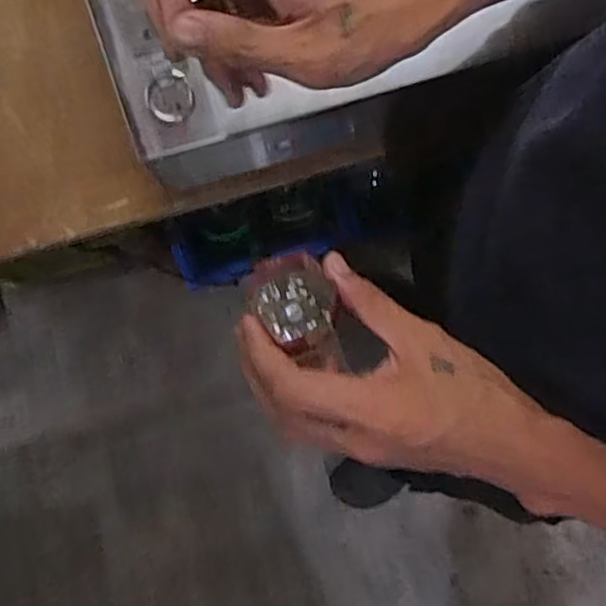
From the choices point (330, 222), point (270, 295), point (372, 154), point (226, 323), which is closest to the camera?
point (270, 295)

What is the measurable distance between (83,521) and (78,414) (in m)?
0.22

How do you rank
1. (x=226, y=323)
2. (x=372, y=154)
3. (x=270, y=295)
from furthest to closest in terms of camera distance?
(x=226, y=323), (x=372, y=154), (x=270, y=295)

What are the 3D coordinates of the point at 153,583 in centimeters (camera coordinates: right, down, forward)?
(-31.3, 58.4, 133.3)

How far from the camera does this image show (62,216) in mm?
584

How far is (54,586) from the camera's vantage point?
1301 millimetres

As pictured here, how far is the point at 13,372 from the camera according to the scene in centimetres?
128.7

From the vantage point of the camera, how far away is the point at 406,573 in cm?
136.3

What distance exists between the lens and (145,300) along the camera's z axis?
1284 millimetres

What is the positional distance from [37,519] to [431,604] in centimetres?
82.6

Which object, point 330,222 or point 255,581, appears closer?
point 330,222

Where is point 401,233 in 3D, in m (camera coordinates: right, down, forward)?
(0.169, -0.120, 1.099)

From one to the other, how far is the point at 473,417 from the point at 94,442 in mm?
1120

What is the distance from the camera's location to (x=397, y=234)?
1097mm

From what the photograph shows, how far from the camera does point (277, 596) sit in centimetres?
134.4

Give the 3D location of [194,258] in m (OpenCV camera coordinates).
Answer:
(-0.182, -0.075, 1.077)

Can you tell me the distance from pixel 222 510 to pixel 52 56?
101.0 centimetres

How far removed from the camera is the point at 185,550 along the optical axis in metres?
1.35

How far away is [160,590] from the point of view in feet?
4.37

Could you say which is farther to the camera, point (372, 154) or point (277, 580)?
point (277, 580)

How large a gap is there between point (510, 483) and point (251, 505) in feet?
3.67

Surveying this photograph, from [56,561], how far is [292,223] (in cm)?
84.7
